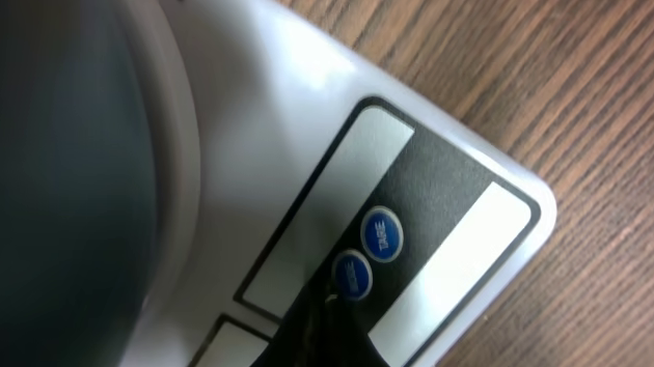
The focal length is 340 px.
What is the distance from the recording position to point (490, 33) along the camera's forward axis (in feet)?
0.304

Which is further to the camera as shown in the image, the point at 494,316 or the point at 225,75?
the point at 494,316

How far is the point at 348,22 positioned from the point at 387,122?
3.7 cm

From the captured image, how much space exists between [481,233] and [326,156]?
0.148 ft

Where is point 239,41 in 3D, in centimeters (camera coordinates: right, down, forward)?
(-2.1, -3.4, 8.1)

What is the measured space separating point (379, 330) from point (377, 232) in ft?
0.100

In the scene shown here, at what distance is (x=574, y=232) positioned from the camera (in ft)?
0.328

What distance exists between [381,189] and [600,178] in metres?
0.066

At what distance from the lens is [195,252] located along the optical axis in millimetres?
93

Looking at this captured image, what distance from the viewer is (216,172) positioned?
88 mm

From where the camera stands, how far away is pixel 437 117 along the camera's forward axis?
8.1 cm

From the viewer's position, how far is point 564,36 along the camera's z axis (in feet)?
0.296

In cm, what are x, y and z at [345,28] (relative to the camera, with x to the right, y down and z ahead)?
(0.5, -4.5, 9.8)

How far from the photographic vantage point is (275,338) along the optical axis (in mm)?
65

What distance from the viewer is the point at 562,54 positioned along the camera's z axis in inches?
3.59

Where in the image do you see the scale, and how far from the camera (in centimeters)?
(303, 131), 8.4 centimeters
